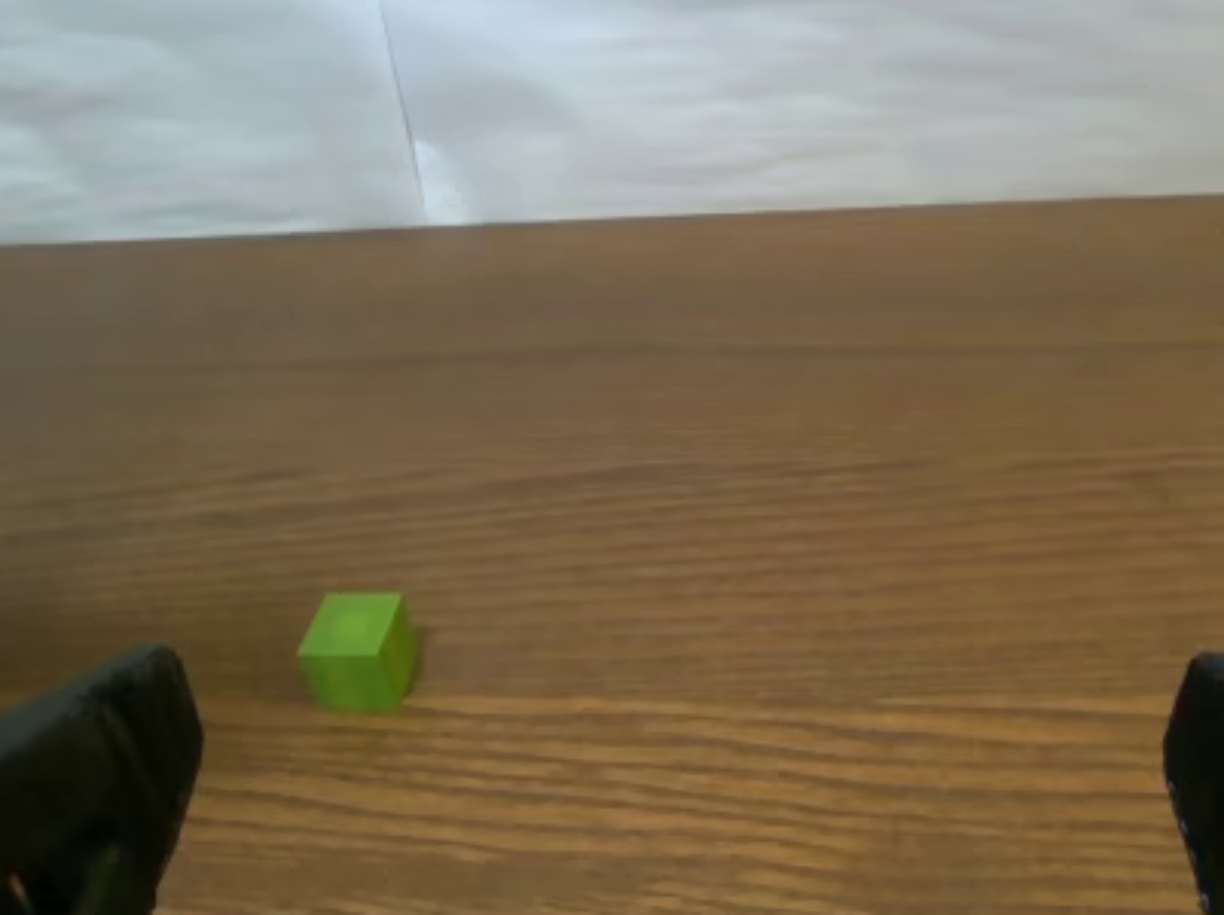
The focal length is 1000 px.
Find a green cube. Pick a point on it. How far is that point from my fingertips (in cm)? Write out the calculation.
Where the fingertips would meet: pixel (686, 694), depth ≈ 9.8 cm
Green cube: pixel (358, 651), depth ≈ 30.7 cm
Ahead = object depth - fingertip depth = 30.7 - 9.8 = 20.9 cm
Right of the fingertips ≈ -10.0 cm
Down from the fingertips ≈ 4.9 cm
Distance = √(ahead² + right² + down²) = √(20.9² + (-10.0)² + 4.9²) = 23.7 cm
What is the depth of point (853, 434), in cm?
42.5
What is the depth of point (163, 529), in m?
0.406
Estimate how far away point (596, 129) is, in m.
0.613
